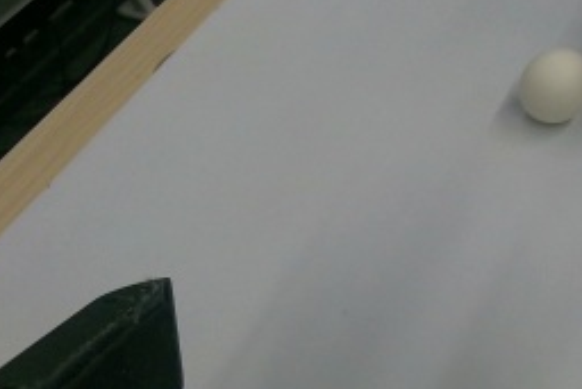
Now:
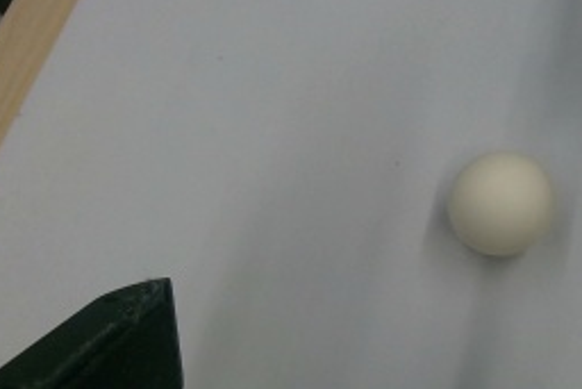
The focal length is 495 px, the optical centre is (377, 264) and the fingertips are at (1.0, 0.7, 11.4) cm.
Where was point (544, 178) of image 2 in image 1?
out of view
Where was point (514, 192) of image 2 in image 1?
[567, 70]
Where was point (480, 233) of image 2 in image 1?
[540, 100]
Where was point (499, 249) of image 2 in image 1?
[549, 113]
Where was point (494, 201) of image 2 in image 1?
[552, 75]
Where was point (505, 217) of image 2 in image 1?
[558, 87]
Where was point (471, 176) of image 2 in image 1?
[540, 61]
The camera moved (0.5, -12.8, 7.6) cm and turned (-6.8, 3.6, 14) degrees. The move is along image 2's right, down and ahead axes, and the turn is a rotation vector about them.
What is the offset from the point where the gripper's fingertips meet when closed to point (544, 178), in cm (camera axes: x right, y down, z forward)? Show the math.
In image 1: out of view, so can't triangulate
Depth ≈ 18.3 cm
Right of the camera = (x − centre x) × depth ÷ focal length = (544 − 377) × 18.3 ÷ 495 = 6.2 cm
Down from the camera = (y − centre y) × depth ÷ focal length = (178 − 264) × 18.3 ÷ 495 = -3.2 cm
From the fingertips = (right, down, depth) − fingertips = (6.2, -3.2, 18.3) − (1.0, 0.7, 11.4) = (5.2, -3.9, 6.9) cm
Would the fingertips close on that exact spot? no
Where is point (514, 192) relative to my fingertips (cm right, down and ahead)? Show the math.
In image 1: (567, 70)
Lens distortion: small
With the camera's turn undone = (567, 70) rotated by (6.8, -3.6, -14) degrees = (481, -35)
Shift in y = -35 − 192 = -227 px
Pixels from centre = -35 − 264 = -299 px
Depth = (focal length × move down − pixels from centre × move ahead) ÷ shift = (495 × (-12.8) − (-299) × 7.6) ÷ (-227) = (-6336 − (-2272.4)) ÷ (-227) = -4063.6 ÷ (-227) = 17.9 cm
Right of the camera = (x − centre x) × depth ÷ focal length = (514 − 377) × 17.9 ÷ 495 = 5.0 cm
Down from the camera = (y − centre y) × depth ÷ focal length = (192 − 264) × 17.9 ÷ 495 = -2.6 cm
From the fingertips = (right, down, depth) − fingertips = (5.0, -2.6, 17.9) − (1.0, 0.7, 11.4) = (4.0, -3.3, 6.5) cm
Would the fingertips close on that exact spot? no
